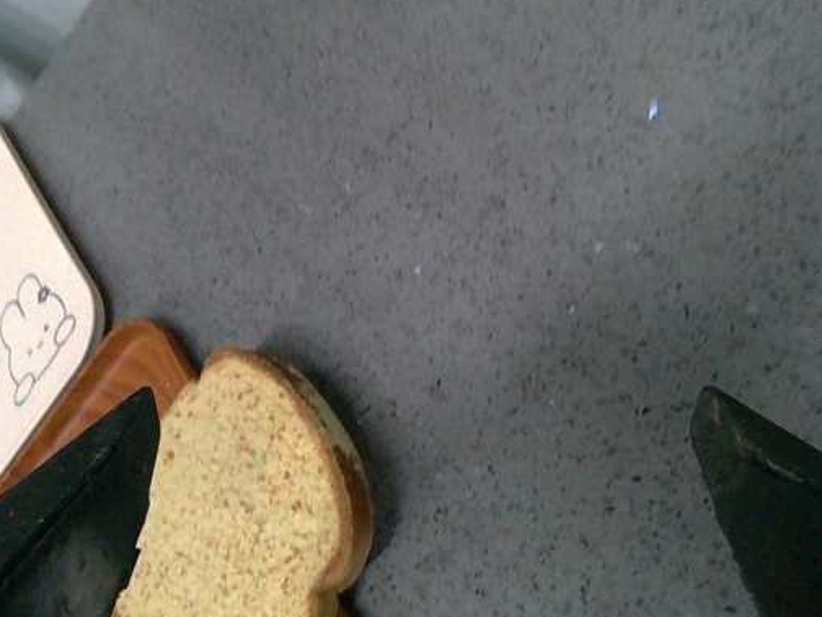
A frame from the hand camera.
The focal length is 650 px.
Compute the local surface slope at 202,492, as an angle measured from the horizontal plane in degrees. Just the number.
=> 7
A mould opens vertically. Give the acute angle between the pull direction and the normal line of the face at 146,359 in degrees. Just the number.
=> 2
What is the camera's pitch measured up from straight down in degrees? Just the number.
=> 30
